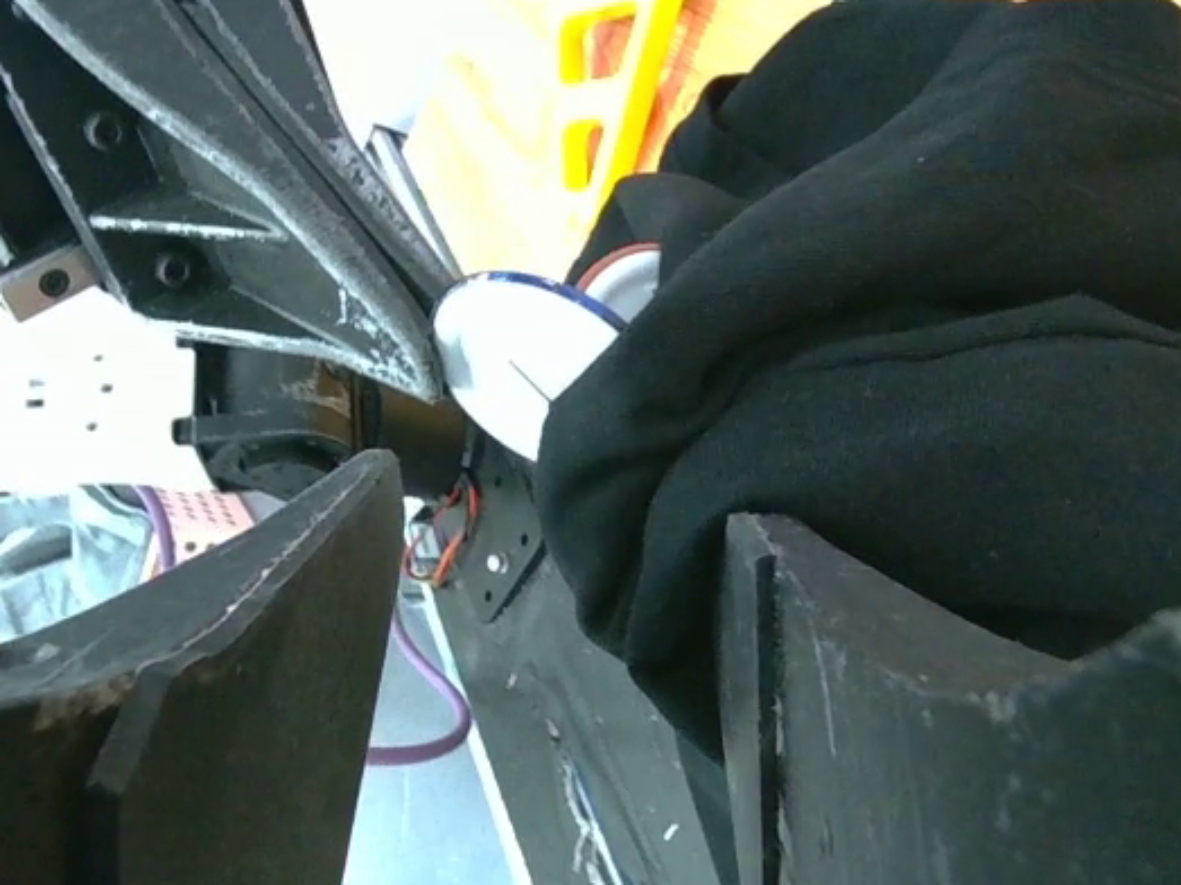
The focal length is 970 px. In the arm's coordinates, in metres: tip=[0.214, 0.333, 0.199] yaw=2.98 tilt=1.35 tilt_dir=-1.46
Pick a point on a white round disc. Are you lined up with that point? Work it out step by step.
White round disc: pixel (527, 330)
Going straight down, the gripper lands at: (1108, 568)
Offset right in the image ≈ 0.010 m (measured in the arm's xy plane; from this camera angle, the point appears left of the landing spot)
Offset up in the image ≈ 0.018 m
Image right, in the arm's axes = (cos(yaw), sin(yaw)) = (cos(2.98), sin(2.98)) = (-0.987, 0.161)
Image up, in the arm's axes = (-sin(yaw), cos(yaw)) = (-0.161, -0.987)
Move = offset right × image right + offset up × image up = 0.010 × (-0.987, 0.161) + 0.018 × (-0.161, -0.987) = (-0.013, -0.016) m
Goal = tip + move = (0.214, 0.333) + (-0.013, -0.016) = (0.201, 0.317) m
Distance to move = √((-0.013)² + (-0.016)²) = 0.021 m
Lined up (within 0.02 m)? 0.021 ≥ 0.02, so no
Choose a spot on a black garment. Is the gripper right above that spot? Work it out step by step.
Black garment: pixel (924, 364)
Going straight down, the gripper lands at: (1108, 568)
Offset right in the image ≈ 0.050 m (measured in the arm's xy plane; from this camera angle, the point appears left of the landing spot)
Offset up in the image ≈ 0.010 m
Image right, in the arm's axes = (cos(yaw), sin(yaw)) = (cos(2.98), sin(2.98)) = (-0.987, 0.161)
Image up, in the arm's axes = (-sin(yaw), cos(yaw)) = (-0.161, -0.987)
Move = offset right × image right + offset up × image up = 0.050 × (-0.987, 0.161) + 0.010 × (-0.161, -0.987) = (-0.051, -0.002) m
Goal = tip + move = (0.214, 0.333) + (-0.051, -0.002) = (0.163, 0.331) m
Distance to move = √((-0.051)² + (-0.002)²) = 0.051 m
Lined up (within 0.02 m)? 0.051 ≥ 0.02, so no
